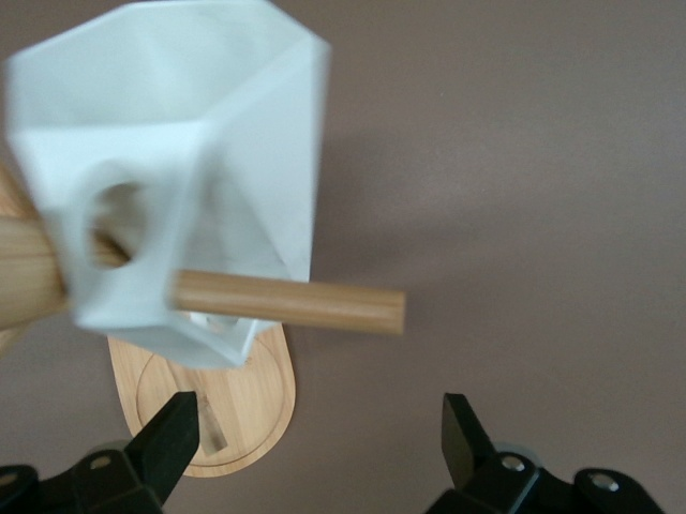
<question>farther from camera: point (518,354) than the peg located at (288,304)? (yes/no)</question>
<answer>Yes</answer>
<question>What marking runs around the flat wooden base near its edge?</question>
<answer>A thin curved groove</answer>
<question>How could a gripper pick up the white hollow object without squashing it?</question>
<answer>It should grip the thin walls gently and avoid squeezing hard.</answer>
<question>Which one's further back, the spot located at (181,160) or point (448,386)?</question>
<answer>Point (448,386)</answer>
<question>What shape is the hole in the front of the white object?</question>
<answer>The hole is round.</answer>
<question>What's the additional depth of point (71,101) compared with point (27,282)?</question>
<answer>5.2 cm</answer>
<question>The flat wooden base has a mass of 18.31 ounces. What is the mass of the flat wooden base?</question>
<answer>The flat wooden base has a mass of 18.31 ounces.</answer>
